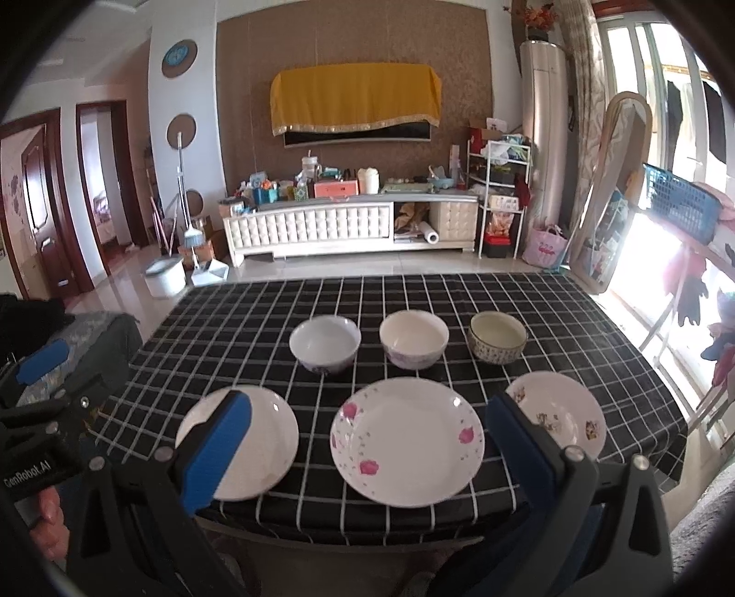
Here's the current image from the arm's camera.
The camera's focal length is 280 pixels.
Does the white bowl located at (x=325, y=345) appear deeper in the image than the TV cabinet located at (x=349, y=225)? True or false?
false

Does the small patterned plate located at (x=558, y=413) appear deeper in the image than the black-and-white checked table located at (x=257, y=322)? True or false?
false

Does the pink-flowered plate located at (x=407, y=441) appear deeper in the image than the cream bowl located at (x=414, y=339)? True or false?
false

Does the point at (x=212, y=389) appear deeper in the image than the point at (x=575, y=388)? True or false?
true

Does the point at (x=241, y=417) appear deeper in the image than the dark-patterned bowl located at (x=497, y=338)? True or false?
false

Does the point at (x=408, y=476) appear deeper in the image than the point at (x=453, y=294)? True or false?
false

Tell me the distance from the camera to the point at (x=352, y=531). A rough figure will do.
approximately 236mm

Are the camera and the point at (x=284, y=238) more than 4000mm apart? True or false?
false

